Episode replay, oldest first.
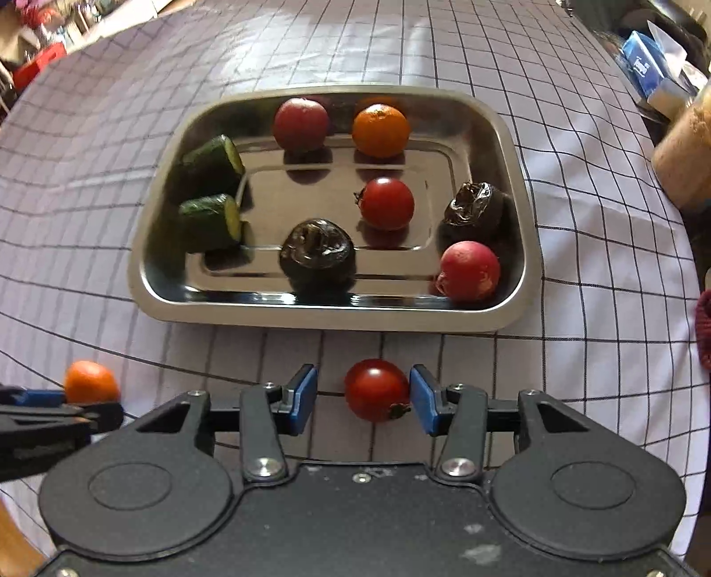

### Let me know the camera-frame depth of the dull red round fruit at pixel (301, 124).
approximately 20.6 cm

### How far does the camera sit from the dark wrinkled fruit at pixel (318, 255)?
approximately 17.9 cm

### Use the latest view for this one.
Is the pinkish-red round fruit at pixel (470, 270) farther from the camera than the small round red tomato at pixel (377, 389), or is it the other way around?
the pinkish-red round fruit

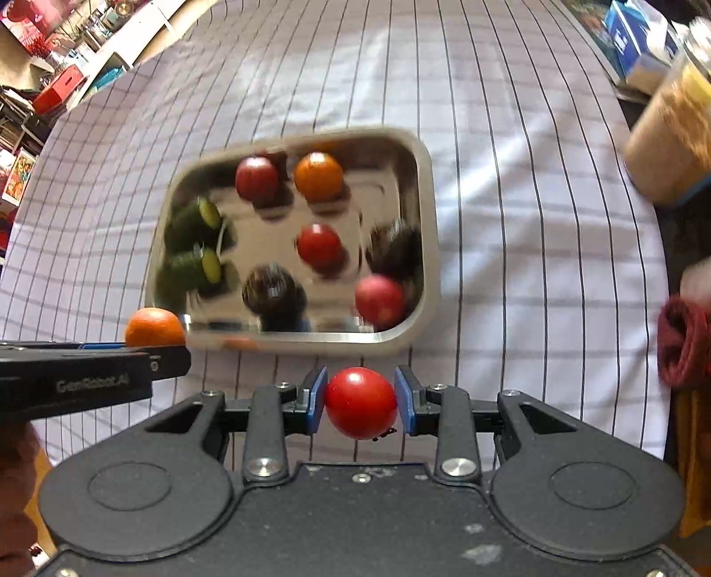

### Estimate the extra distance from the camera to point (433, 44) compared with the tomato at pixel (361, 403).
approximately 20.8 cm

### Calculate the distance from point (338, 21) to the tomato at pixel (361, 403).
approximately 50.8 cm

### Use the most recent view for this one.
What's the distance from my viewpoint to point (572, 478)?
approximately 4.6 cm

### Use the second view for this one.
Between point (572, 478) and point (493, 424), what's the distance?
approximately 3.9 cm

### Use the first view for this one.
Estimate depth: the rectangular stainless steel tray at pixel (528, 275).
approximately 17.0 cm

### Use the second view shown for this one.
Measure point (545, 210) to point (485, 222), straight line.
approximately 5.9 cm

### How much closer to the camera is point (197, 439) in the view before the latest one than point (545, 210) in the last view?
18.4 cm

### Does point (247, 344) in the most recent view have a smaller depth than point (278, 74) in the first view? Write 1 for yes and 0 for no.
1

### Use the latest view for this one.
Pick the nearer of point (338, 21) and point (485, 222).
point (485, 222)

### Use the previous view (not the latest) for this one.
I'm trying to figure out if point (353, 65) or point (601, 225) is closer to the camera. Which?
point (601, 225)

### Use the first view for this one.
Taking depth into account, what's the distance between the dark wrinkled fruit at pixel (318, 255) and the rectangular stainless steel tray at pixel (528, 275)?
approximately 11.9 cm

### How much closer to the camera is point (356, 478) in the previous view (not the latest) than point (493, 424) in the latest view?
3.0 cm

